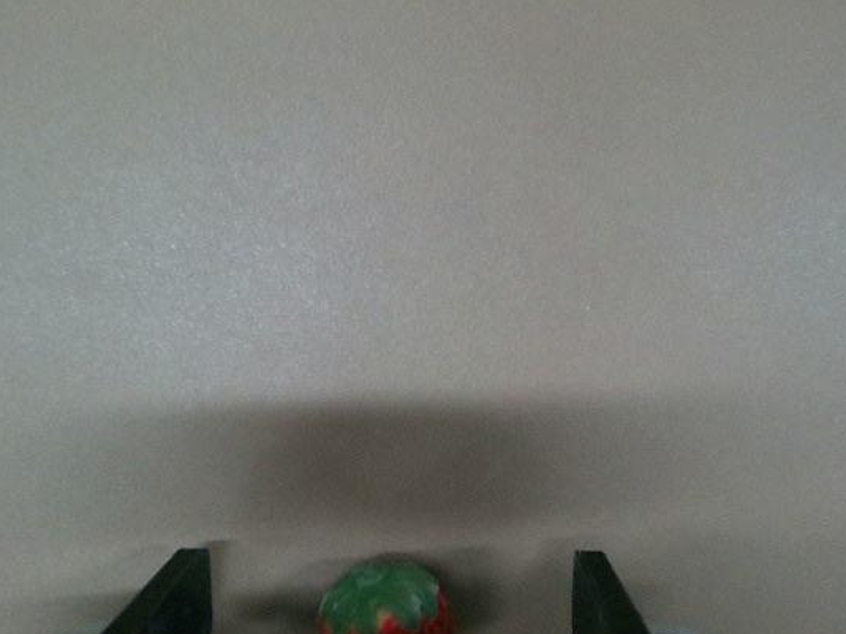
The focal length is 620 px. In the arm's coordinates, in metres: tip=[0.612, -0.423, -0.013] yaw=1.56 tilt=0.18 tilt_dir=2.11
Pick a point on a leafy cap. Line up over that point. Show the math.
Leafy cap: at (380, 593)
Spot straight below the gripper: (393, 564)
Gap right in the image ~ -0.005 m
Gap up in the image ~ 0.001 m
Image right, in the arm's axes = (cos(yaw), sin(yaw)) = (cos(1.56), sin(1.56)) = (0.011, 1.000)
Image up, in the arm's axes = (-sin(yaw), cos(yaw)) = (-1.000, 0.011)
Move = gap right * image right + gap up * image up = -0.005 * (0.011, 1.000) + 0.001 * (-1.000, 0.011) = (-0.001, -0.005) m
Goal = tip + move = (0.612, -0.423) + (-0.001, -0.005) = (0.611, -0.428) m
Length of the move = sqrt((-0.001)**2 + (-0.005)**2) = 0.005 m
Lined up already (within 0.02 m)? 0.005 < 0.02, so yes
